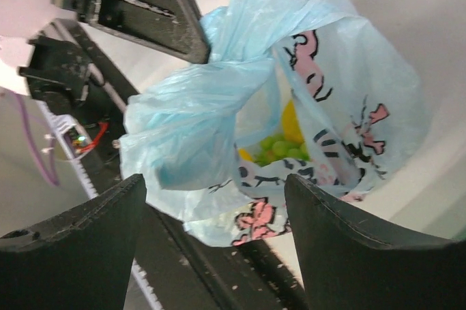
Determine the left-right offset of the bag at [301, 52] from the fingertips. Use a full sentence.
Answer: I need to move sideways to line up with the bag, and the move is 4.9 cm to the right.
Forward gap along the gripper's axis between gripper tips and the bag? Use a full sentence.
Answer: The forward offset of the bag from the gripper's fingertips along the gripper's axis is 6.6 cm.
